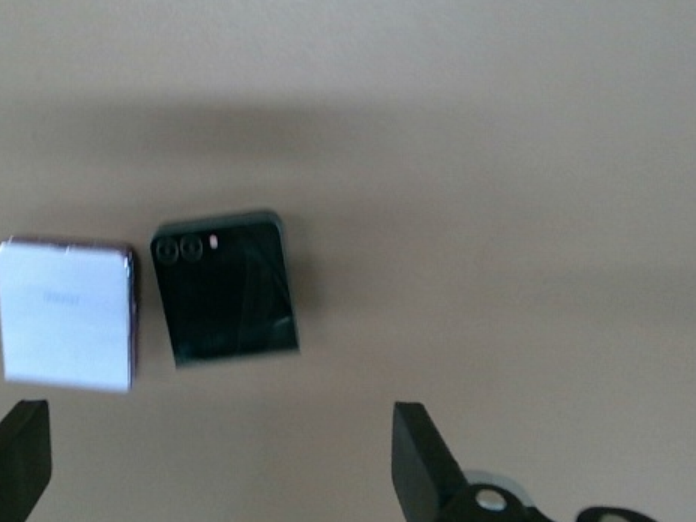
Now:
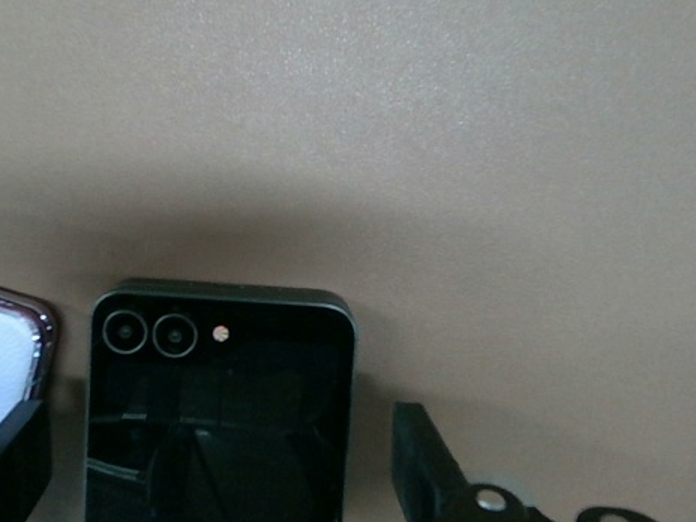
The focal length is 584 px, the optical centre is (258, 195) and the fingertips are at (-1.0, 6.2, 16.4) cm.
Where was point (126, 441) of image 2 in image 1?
[179, 303]
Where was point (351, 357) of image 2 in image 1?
[280, 246]
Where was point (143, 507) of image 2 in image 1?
[196, 328]
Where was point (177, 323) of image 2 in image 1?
[192, 241]
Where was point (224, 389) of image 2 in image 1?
[221, 270]
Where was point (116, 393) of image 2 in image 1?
[170, 283]
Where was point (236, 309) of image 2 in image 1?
[218, 230]
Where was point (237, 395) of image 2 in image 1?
[228, 272]
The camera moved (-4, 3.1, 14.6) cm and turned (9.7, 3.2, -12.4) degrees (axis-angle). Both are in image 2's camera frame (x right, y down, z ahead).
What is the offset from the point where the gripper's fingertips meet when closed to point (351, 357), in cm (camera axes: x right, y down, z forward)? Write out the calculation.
Same point in image 1: (280, 246)
Lens distortion: small
Corrected for the turn = (280, 246) rotated by (-9.7, -3.2, 12.4) degrees = (225, 347)
Parallax in x = 225 - 351 = -126 px
Pixels from centre = 225 - 258 = -33 px
Depth = (focal length * move right - pixels from centre * move ahead) / parallax = (584 * (-4) - (-33) * 14.6) / (-126) = (-2336 - (-481.8)) / (-126) = -1854.2 / (-126) = 14.7 cm
Right of the camera = (x - centre x) * depth / focal length = (351 - 258) * 14.7 / 584 = 2.3 cm
Down from the camera = (y - centre y) * depth / focal length = (357 - 195) * 14.7 / 584 = 4.1 cm
From the fingertips = (right, down, depth) - fingertips = (2.3, 4.1, 14.7) - (-1.0, 6.2, 16.4) = (3.3, -2.1, -1.7) cm
Would the fingertips close on that exact spot? no
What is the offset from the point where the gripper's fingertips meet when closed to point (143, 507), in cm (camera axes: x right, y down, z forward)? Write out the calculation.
Same point in image 1: (196, 328)
Lens distortion: small
Corrected for the turn = (196, 328) rotated by (-9.7, -3.2, 12.4) degrees = (119, 417)
Parallax in y = 417 - 507 = -90 px
Pixels from centre = 417 - 195 = 222 px
Depth = (focal length * move down - pixels from centre * move ahead) / parallax = (584 * 3.1 - 222 * 14.6) / (-90) = (1810.4 - 3241.2) / (-90) = -1430.8 / (-90) = 15.9 cm
Right of the camera = (x - centre x) * depth / focal length = (143 - 258) * 15.9 / 584 = -3.1 cm
Down from the camera = (y - centre y) * depth / focal length = (507 - 195) * 15.9 / 584 = 8.5 cm
From the fingertips = (right, down, depth) - fingertips = (-3.1, 8.5, 15.9) - (-1.0, 6.2, 16.4) = (-2.1, 2.3, -0.5) cm
Would the fingertips close on that exact spot? no
